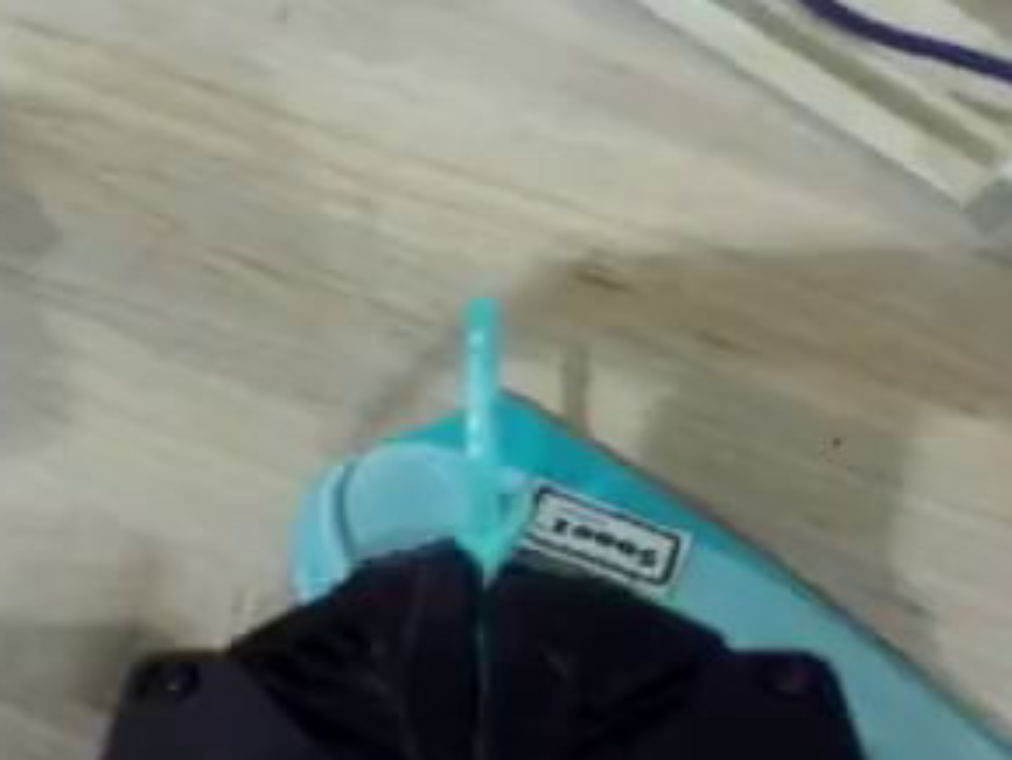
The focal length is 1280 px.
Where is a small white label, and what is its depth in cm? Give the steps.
Pixel: (583, 530)
Edge pixels: (532, 515), (678, 564)
Apparent size = sqrt((678 - 532)**2 + (564 - 515)**2) = 154 px
Real size ~ 3.1 cm
Distance from the camera = focal length * real size / apparent size = 1280 * 3.1 / 154 = 25.8 cm
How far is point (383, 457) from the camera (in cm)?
27.4
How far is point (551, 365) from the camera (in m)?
0.305
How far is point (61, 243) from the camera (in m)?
0.321
